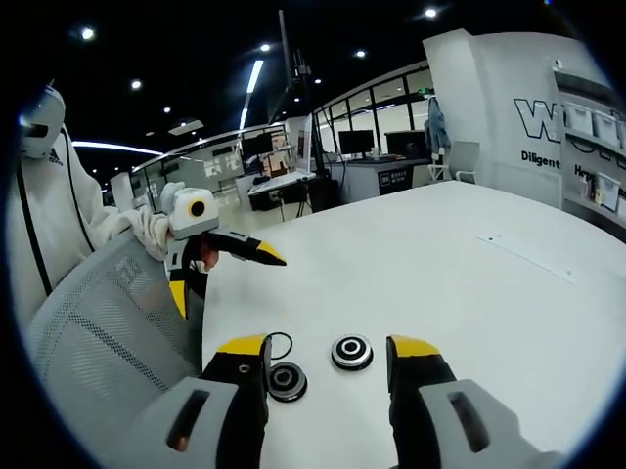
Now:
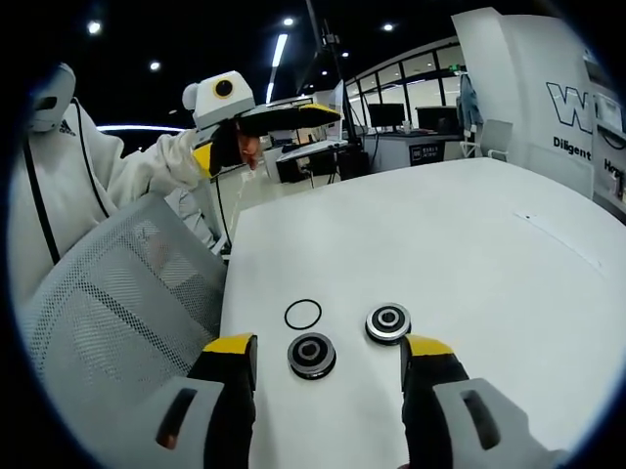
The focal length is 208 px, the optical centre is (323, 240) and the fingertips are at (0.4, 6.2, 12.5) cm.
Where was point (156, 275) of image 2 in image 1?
[140, 309]
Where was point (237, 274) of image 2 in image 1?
[214, 307]
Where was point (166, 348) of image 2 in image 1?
[155, 377]
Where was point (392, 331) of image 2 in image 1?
[356, 358]
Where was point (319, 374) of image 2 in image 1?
[293, 397]
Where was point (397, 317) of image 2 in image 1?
[359, 345]
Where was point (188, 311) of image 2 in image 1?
[172, 344]
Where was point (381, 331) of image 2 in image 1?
[346, 359]
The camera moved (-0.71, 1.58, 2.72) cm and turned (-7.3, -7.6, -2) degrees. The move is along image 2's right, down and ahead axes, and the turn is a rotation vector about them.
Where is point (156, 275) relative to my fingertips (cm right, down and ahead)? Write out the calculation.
Same point in image 1: (140, 309)
Lens distortion: too large to triangulate
Depth by eye ≈ 20.1 cm
Right of the camera ≈ -21.6 cm
Down from the camera ≈ 4.5 cm
From the fingertips = (right, down, depth) - fingertips = (-21.6, 4.5, 20.1) - (0.4, 6.2, 12.5) = (-22.0, -1.7, 7.6) cm
Between the fingers? no
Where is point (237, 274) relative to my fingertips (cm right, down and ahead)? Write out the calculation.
Same point in image 1: (214, 307)
Lens distortion: too large to triangulate
Depth by eye ≈ 31.3 cm
Right of the camera ≈ -13.9 cm
Down from the camera ≈ 5.5 cm
From the fingertips = (right, down, depth) - fingertips = (-13.9, 5.5, 31.3) - (0.4, 6.2, 12.5) = (-14.3, -0.7, 18.8) cm
Between the fingers? no
